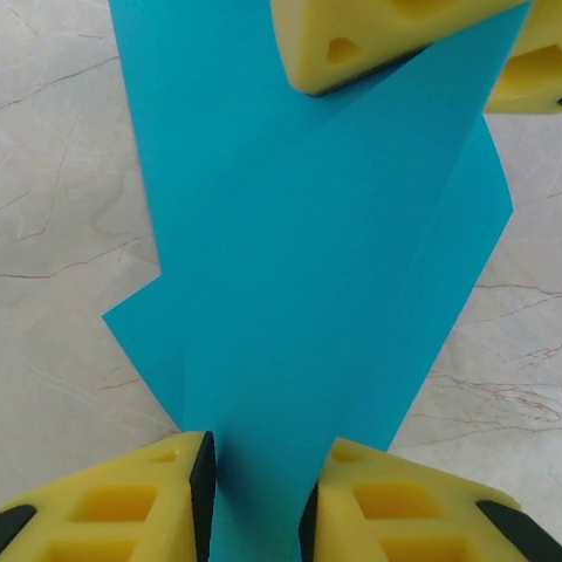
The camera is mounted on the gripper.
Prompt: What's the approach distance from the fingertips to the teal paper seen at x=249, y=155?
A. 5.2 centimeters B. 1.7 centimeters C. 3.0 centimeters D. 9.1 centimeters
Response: A

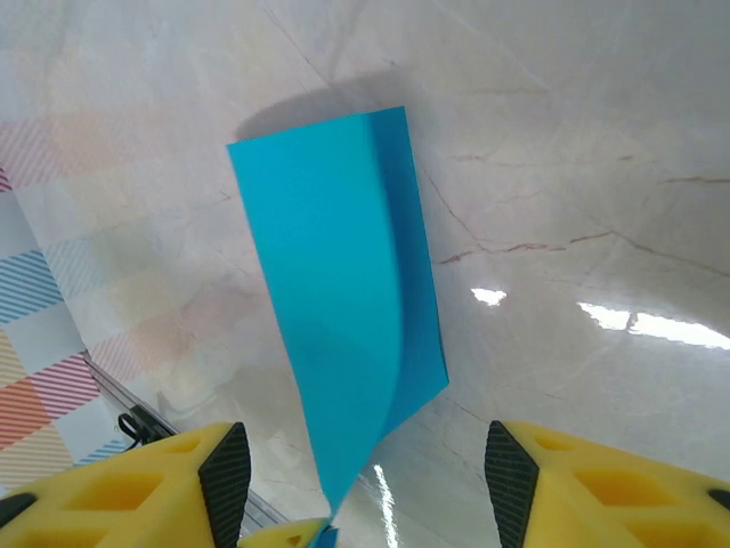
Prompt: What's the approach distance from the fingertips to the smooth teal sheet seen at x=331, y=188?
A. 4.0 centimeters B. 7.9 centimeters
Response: B

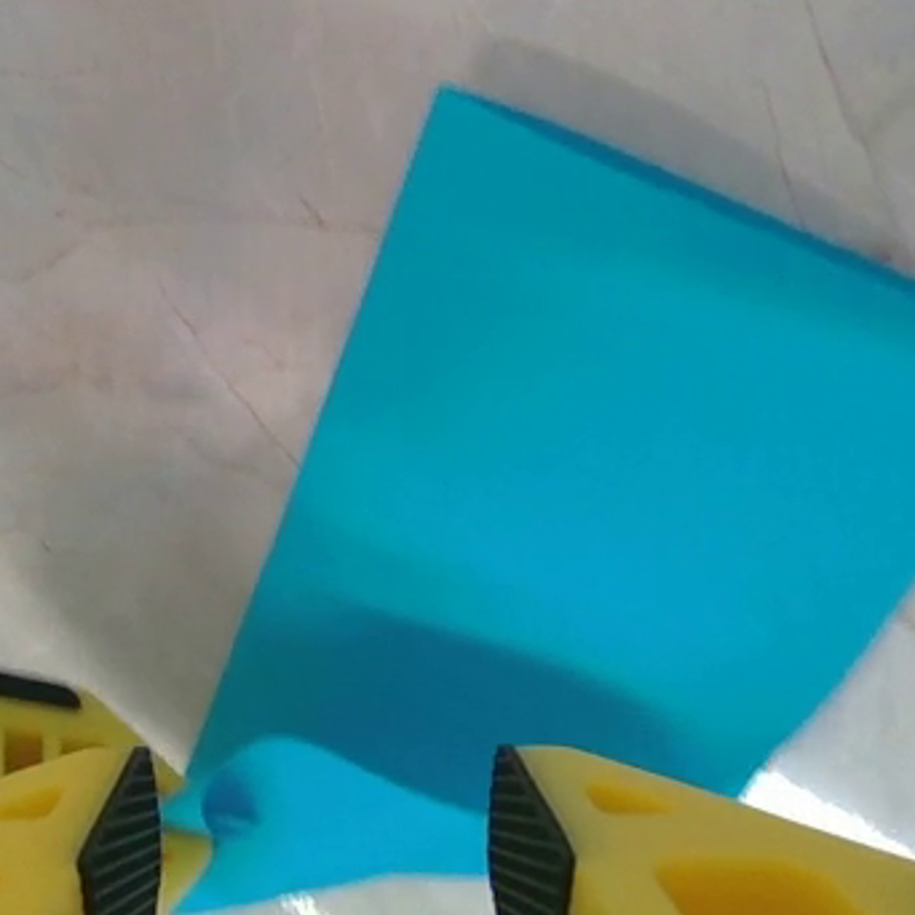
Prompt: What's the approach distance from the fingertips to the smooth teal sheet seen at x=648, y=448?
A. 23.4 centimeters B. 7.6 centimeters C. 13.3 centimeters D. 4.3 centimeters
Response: B

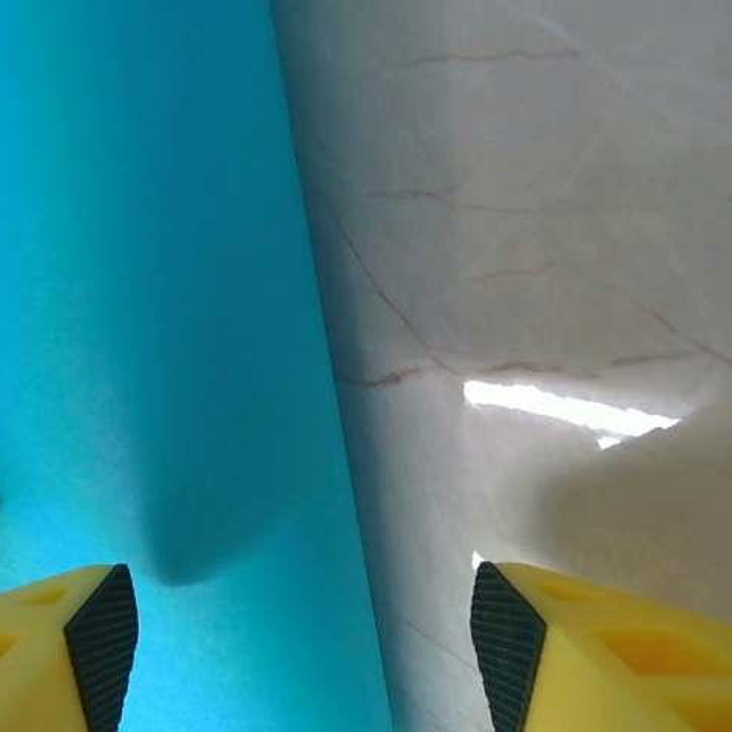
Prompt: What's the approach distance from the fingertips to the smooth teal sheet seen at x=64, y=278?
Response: 1.1 centimeters

